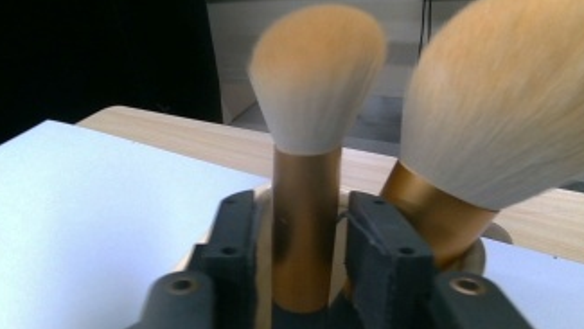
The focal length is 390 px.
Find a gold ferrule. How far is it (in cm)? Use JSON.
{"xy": [308, 175], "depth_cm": 9.3}
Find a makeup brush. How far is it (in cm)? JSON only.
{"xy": [318, 56], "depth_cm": 8.8}
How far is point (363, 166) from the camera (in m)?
0.371
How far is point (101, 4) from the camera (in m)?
1.330
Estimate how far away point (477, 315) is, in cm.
6.2
